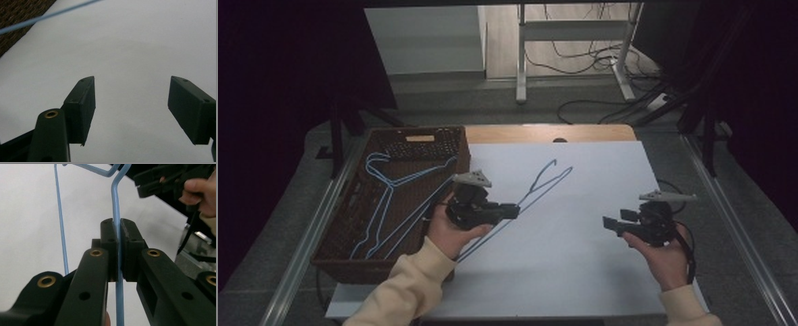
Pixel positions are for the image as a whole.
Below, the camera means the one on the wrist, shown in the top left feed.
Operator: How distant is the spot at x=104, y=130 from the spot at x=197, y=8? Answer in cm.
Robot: 26.2 cm
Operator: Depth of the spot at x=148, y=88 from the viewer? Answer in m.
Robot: 0.204 m
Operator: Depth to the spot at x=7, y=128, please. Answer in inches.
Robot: 9.6 in
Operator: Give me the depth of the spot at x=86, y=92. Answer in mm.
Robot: 84 mm
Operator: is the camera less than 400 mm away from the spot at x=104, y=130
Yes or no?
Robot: yes
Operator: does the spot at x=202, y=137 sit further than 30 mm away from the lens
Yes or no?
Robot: yes
